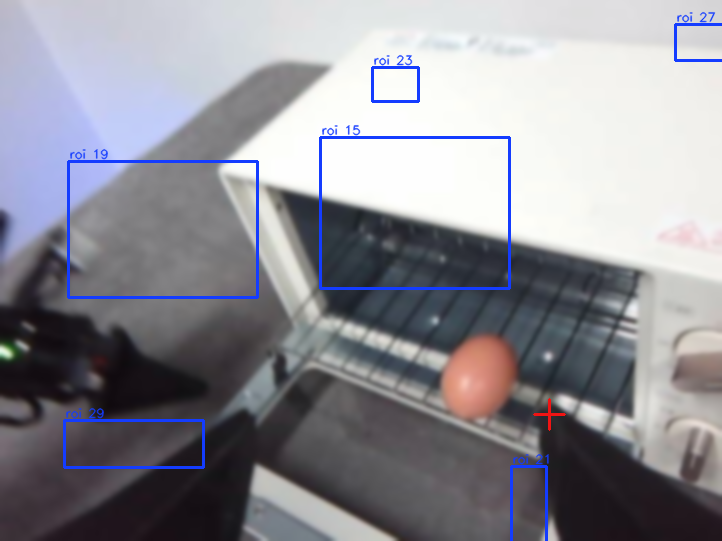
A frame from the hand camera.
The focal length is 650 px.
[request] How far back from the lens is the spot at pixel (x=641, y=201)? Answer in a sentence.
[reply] Its depth is about 33.0 cm.
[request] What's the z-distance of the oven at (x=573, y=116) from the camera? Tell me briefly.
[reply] Roughly 39.9 cm from the viewpoint.
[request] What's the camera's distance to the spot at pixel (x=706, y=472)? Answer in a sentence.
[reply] The depth is 37.6 cm.
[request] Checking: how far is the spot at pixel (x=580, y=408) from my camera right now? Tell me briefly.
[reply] 42.1 cm or so.
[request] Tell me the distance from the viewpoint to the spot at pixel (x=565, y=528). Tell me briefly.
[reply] 10.6 cm.
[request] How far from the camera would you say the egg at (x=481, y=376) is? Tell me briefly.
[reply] About 41.6 cm from the camera.
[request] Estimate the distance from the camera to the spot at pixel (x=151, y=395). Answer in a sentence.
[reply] I'd estimate 50.3 cm.
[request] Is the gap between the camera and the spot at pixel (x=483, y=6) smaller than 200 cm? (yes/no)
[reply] Yes.
